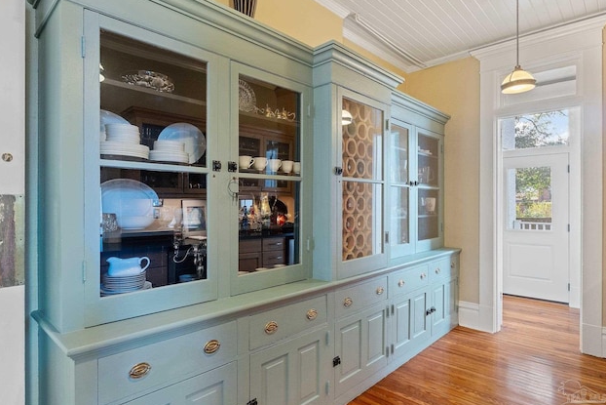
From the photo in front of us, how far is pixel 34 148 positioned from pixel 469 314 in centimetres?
403

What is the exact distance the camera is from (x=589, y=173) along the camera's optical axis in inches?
122

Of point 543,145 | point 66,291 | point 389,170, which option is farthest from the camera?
point 543,145

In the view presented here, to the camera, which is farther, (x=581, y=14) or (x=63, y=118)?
(x=581, y=14)

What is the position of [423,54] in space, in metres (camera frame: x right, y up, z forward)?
(1.33, 1.64, 3.85)

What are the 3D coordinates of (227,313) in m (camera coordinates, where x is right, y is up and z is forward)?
(-0.35, -0.51, 1.59)

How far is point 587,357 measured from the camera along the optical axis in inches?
120

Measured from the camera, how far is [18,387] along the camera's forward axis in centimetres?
137

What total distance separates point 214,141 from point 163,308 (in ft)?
2.67

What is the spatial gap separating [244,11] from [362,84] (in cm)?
92

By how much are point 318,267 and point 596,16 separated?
327 centimetres

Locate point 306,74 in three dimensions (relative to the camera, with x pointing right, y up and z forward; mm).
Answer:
(22, 814, 2214)

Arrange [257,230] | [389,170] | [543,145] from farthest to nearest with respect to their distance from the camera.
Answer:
[543,145]
[389,170]
[257,230]

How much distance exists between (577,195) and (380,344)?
3663 millimetres

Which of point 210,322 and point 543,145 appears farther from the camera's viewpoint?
point 543,145

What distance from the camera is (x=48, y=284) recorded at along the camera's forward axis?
1428 mm

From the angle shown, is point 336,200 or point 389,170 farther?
point 389,170

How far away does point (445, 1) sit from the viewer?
2824 mm

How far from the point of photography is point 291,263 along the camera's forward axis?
7.05ft

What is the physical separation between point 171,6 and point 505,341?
3.89 m

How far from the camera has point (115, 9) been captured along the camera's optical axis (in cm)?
141

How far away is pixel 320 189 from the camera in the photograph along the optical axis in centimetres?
223

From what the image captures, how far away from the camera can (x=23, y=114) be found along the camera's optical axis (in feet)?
4.61
